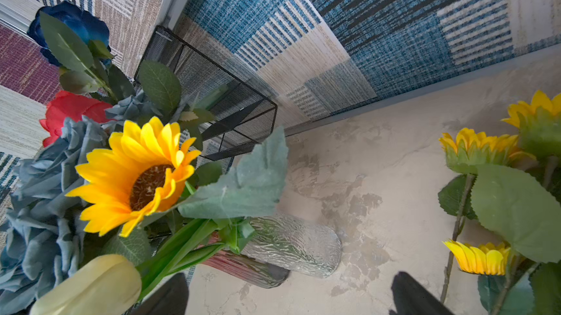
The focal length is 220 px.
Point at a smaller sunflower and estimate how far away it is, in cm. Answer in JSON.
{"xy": [485, 260], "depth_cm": 21.7}
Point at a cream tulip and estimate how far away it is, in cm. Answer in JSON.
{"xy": [72, 313], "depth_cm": 10.5}
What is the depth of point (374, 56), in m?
0.40
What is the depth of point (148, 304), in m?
0.07
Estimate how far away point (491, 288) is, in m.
0.22
